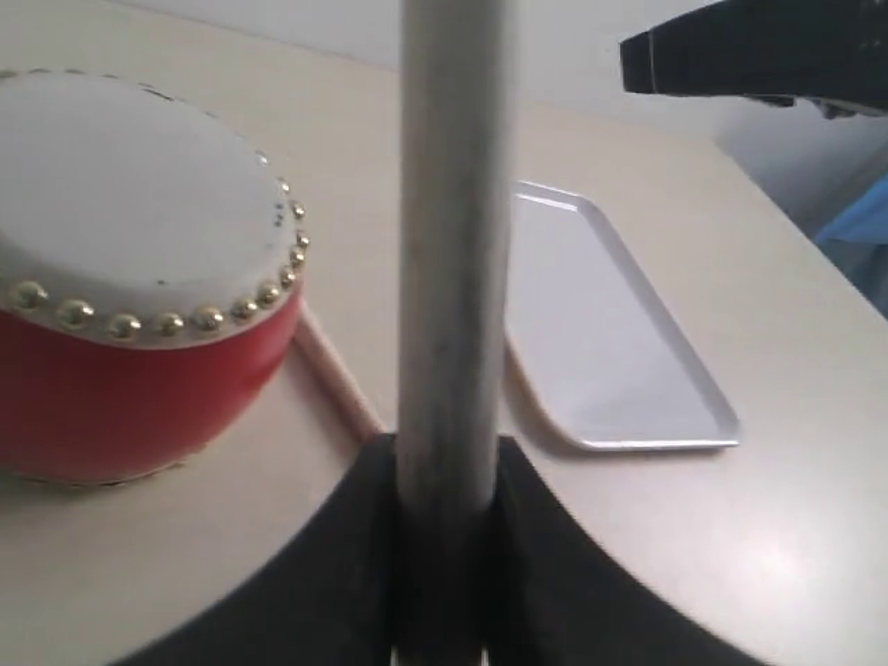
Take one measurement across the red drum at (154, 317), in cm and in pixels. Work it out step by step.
Physical size ≈ 14.4 cm
Edges: (154, 89), (154, 471)
Apparent size = 471 − 89 = 382 px
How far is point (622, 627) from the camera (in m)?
0.065
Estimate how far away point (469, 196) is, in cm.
7.3
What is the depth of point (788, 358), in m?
0.658
